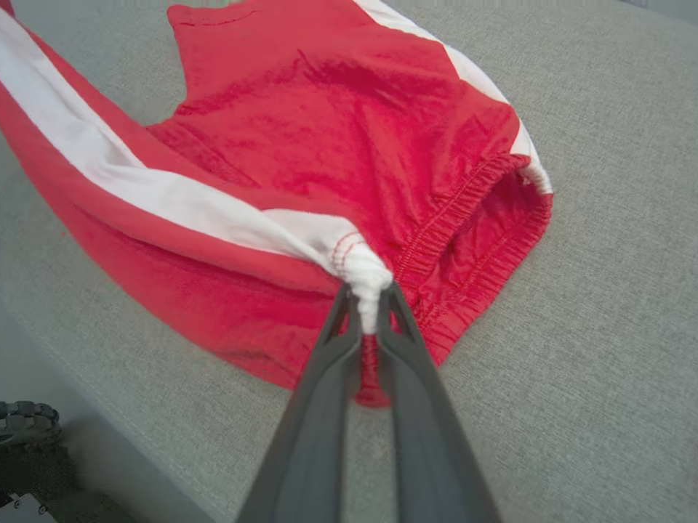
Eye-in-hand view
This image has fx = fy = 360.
<question>Which is farther away in this picture, the surface at (x=480, y=100) or the surface at (x=424, y=412)?</question>
<answer>The surface at (x=480, y=100)</answer>
<question>How far does the surface at (x=516, y=49) lie from the point of view of this shot?</question>
<answer>0.254 m</answer>
<question>Camera-wise, the surface at (x=239, y=462) or the surface at (x=344, y=341), which is closer?</question>
<answer>The surface at (x=344, y=341)</answer>
<question>Is the gap between the camera and the surface at (x=507, y=381) smaller than 0.28 m?</question>
<answer>Yes</answer>
<question>Need depth of the surface at (x=440, y=161) from the camera.</question>
<answer>0.196 m</answer>
<question>Give me the direct distance from the surface at (x=440, y=161) to the surface at (x=239, y=462).</question>
<answer>0.192 m</answer>
<question>distance the surface at (x=424, y=412) and the surface at (x=344, y=341)</question>
<answer>0.023 m</answer>
